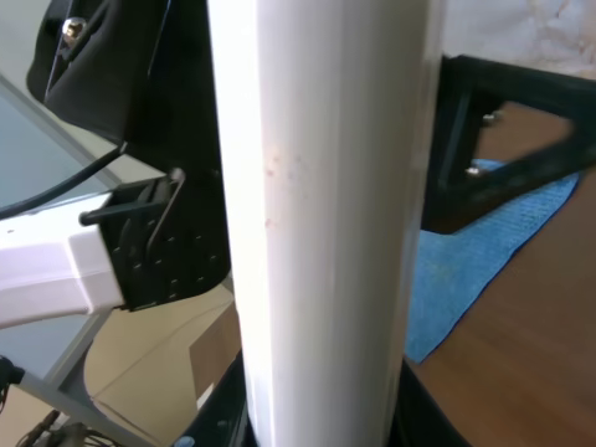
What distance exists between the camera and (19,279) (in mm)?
217

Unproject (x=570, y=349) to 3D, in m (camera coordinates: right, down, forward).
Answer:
(0.246, 0.114, 0.351)

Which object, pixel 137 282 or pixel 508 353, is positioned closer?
pixel 137 282

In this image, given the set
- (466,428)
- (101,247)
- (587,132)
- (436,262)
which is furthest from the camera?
(436,262)

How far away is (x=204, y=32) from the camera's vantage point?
14.2 cm

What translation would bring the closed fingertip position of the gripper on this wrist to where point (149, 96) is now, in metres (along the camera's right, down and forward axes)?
(-0.055, -0.074, 0.040)

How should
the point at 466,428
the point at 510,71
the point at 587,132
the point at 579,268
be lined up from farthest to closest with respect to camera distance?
1. the point at 579,268
2. the point at 466,428
3. the point at 510,71
4. the point at 587,132

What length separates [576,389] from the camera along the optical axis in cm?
32.7

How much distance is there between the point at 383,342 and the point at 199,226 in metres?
0.168

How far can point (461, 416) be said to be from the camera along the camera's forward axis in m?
0.379

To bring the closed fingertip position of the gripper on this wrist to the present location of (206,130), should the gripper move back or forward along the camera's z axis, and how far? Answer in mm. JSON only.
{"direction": "forward", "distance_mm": 48}

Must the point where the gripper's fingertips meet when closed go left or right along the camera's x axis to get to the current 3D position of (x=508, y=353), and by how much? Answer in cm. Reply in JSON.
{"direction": "right", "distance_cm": 20.3}

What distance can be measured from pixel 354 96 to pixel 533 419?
39.3cm

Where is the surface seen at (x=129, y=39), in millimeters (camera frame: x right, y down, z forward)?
(-51, -56, 125)

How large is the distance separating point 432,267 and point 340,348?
517mm

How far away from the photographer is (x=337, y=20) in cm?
4.3

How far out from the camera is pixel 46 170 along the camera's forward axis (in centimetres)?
191.4

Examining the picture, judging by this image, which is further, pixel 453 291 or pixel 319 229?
pixel 453 291

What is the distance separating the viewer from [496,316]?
1.404 ft

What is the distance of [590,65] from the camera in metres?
0.575

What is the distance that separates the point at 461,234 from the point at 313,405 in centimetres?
53.6

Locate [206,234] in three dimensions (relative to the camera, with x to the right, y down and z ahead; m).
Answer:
(-0.048, 0.006, 0.218)

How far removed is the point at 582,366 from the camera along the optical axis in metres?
0.335

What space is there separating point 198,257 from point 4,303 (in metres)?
0.104

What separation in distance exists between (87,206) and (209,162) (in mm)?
117

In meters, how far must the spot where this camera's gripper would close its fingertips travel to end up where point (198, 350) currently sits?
0.848

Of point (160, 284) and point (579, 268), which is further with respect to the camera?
point (579, 268)
